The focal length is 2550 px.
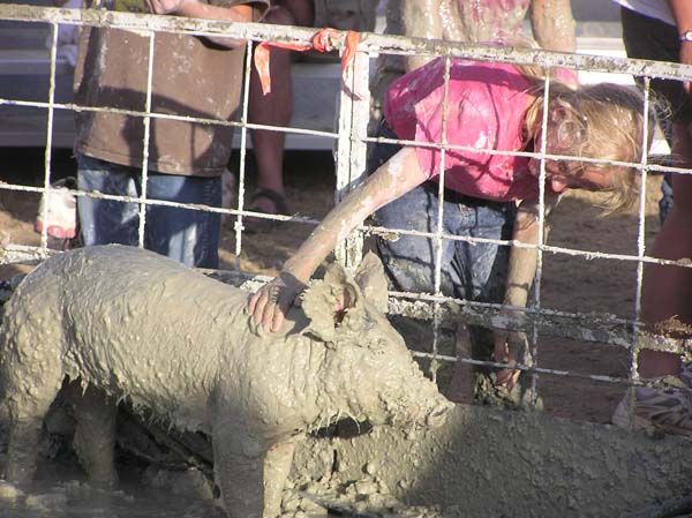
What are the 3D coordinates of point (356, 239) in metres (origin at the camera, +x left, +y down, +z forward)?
(-0.04, -0.06, 8.19)

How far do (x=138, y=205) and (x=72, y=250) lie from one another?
1.74 meters

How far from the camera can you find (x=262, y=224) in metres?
15.3

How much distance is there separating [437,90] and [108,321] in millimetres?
1320

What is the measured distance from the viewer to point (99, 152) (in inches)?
369

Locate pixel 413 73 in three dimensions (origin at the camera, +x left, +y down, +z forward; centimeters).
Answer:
(-22, -61, 842)

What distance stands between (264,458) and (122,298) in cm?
61

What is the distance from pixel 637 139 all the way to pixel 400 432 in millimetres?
1223

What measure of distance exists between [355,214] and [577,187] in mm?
973

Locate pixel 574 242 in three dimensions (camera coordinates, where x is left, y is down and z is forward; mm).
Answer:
(-1363, -96, 15195)

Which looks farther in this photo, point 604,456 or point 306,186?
point 306,186

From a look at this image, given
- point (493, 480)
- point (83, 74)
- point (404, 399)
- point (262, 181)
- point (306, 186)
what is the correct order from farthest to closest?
point (306, 186)
point (262, 181)
point (83, 74)
point (493, 480)
point (404, 399)

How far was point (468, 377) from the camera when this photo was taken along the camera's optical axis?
1080 cm

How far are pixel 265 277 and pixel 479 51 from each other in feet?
4.46

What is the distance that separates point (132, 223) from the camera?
971cm

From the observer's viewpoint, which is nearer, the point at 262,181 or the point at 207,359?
the point at 207,359

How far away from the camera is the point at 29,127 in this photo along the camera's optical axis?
1603 cm

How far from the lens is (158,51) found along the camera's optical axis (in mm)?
9211

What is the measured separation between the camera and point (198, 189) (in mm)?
9578

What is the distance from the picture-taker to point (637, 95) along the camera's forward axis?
7.94 m

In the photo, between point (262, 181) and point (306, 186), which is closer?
point (262, 181)

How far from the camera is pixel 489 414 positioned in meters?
7.99

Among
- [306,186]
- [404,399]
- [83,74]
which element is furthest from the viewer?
[306,186]
